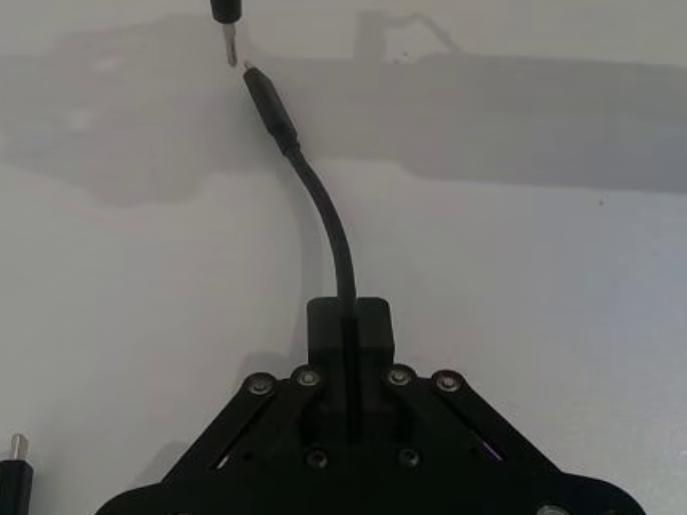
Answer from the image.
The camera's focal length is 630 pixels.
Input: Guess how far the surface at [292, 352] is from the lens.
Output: 7.6 inches
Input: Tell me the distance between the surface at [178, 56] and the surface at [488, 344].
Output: 6.9 inches
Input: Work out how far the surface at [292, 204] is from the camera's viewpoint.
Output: 8.8 inches
